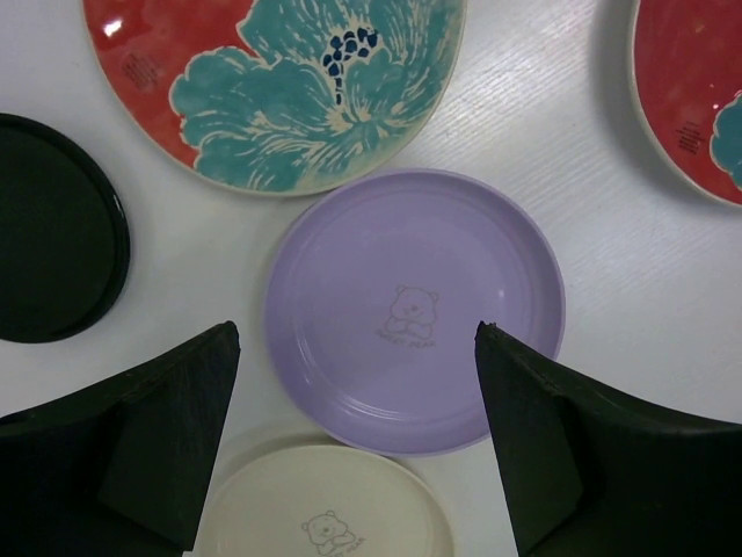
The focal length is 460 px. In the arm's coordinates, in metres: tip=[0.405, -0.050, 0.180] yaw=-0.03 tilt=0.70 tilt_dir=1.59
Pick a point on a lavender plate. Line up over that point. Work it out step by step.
Lavender plate: at (387, 275)
Where the gripper would land: (374, 264)
Offset right in the picture ≈ 0.009 m
Offset up in the picture ≈ -0.008 m
Picture right, in the arm's axes = (cos(yaw), sin(yaw)) = (cos(-0.03), sin(-0.03)) = (1.000, -0.030)
Picture up, in the arm's axes = (-sin(yaw), cos(yaw)) = (0.030, 1.000)
Move = offset right × picture right + offset up × picture up = 0.009 × (1.000, -0.030) + (-0.008) × (0.030, 1.000) = (0.009, -0.008) m
New position = tip + move = (0.405, -0.050) + (0.009, -0.008) = (0.414, -0.058) m
Length of the move = √(0.009² + (-0.008)²) = 0.012 m
Lined up before moving (within 0.02 m)? 0.012 < 0.02, so yes
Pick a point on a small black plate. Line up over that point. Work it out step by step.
Small black plate: at (65, 250)
Where the gripper would land: (374, 264)
Offset right in the picture ≈ -0.205 m
Offset up in the picture ≈ 0.012 m
Picture right, in the arm's axes = (cos(yaw), sin(yaw)) = (cos(-0.03), sin(-0.03)) = (1.000, -0.030)
Picture up, in the arm's axes = (-sin(yaw), cos(yaw)) = (0.030, 1.000)
Move = offset right × picture right + offset up × picture up = -0.205 × (1.000, -0.030) + 0.012 × (0.030, 1.000) = (-0.205, 0.018) m
New position = tip + move = (0.405, -0.050) + (-0.205, 0.018) = (0.200, -0.032) m
Length of the move = √((-0.205)² + 0.018²) = 0.206 m
Lined up before moving (within 0.02 m)? 0.206 ≥ 0.02, so no
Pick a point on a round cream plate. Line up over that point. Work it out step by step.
Round cream plate: at (320, 499)
Where the gripper would land: (374, 264)
Offset right in the picture ≈ -0.044 m
Offset up in the picture ≈ -0.188 m
Picture right, in the arm's axes = (cos(yaw), sin(yaw)) = (cos(-0.03), sin(-0.03)) = (1.000, -0.030)
Picture up, in the arm's axes = (-sin(yaw), cos(yaw)) = (0.030, 1.000)
Move = offset right × picture right + offset up × picture up = -0.044 × (1.000, -0.030) + (-0.188) × (0.030, 1.000) = (-0.050, -0.187) m
New position = tip + move = (0.405, -0.050) + (-0.050, -0.187) = (0.355, -0.237) m
Length of the move = √((-0.050)² + (-0.187)²) = 0.194 m
Lined up before moving (within 0.02 m)? 0.194 ≥ 0.02, so no
